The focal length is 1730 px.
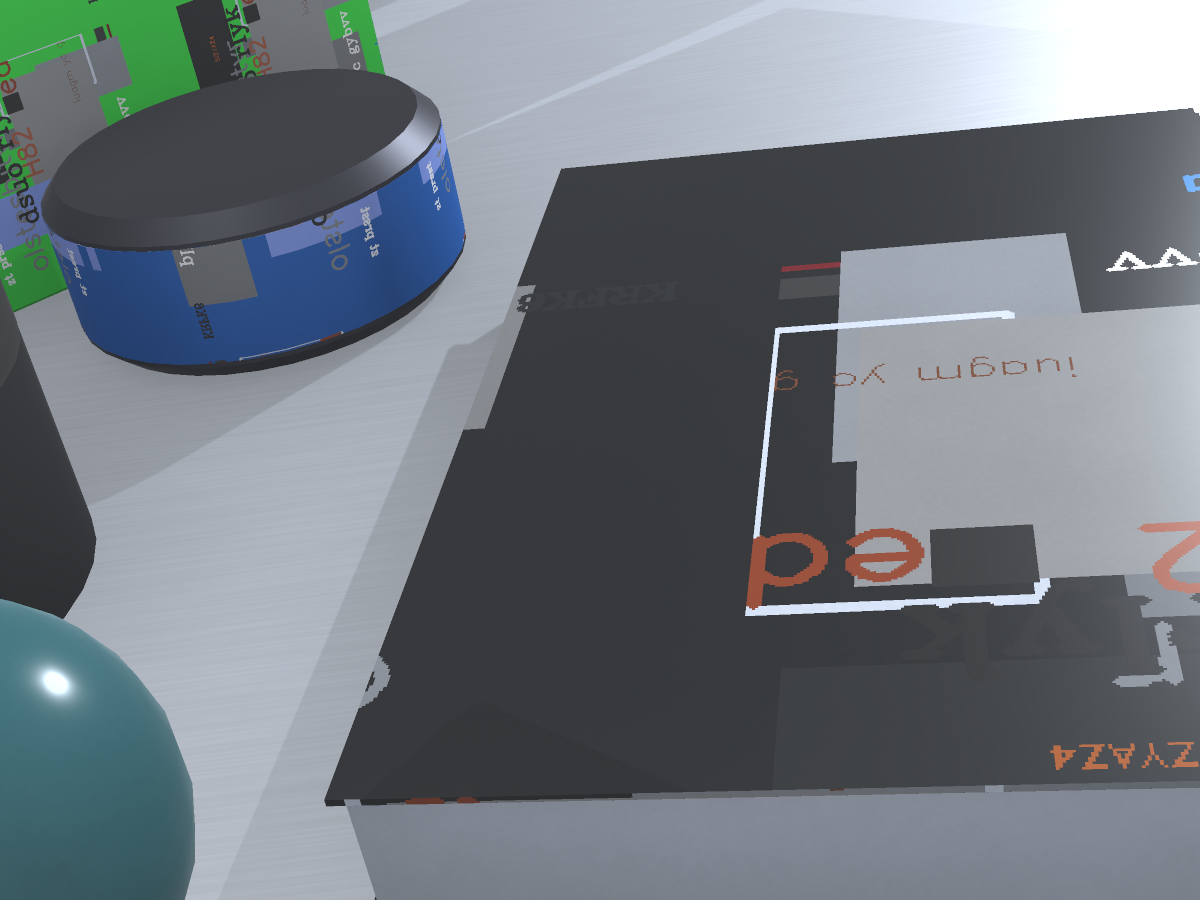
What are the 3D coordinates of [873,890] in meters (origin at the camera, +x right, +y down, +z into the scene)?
(0.032, 0.051, 0.202)

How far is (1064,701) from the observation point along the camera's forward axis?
7.76 inches

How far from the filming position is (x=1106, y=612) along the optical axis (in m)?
0.209

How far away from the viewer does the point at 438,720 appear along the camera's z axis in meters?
0.212

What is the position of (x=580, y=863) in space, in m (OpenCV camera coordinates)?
(-0.002, 0.049, 0.206)

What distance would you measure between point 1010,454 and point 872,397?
26 millimetres

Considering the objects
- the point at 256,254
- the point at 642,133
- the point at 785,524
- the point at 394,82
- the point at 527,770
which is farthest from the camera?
the point at 642,133

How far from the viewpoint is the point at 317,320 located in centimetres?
34.1

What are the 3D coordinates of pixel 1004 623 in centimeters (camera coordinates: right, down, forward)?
(4.9, 2.1, 21.0)

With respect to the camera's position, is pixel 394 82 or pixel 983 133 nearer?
pixel 983 133

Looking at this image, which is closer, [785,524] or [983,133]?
[785,524]

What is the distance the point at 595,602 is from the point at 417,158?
148mm

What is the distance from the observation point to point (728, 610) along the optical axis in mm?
221

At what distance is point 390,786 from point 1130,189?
177 mm

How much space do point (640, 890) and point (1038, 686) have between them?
2.08 inches

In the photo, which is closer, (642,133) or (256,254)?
(256,254)

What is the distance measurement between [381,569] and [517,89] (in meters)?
0.215

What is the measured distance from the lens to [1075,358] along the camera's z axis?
259 mm

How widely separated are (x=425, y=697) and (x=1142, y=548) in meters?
0.092

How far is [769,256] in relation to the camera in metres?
0.304

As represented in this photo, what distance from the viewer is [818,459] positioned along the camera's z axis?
247 millimetres

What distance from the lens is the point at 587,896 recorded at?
0.209m

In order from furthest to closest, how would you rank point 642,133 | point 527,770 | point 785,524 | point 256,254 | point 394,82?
point 642,133 → point 394,82 → point 256,254 → point 785,524 → point 527,770
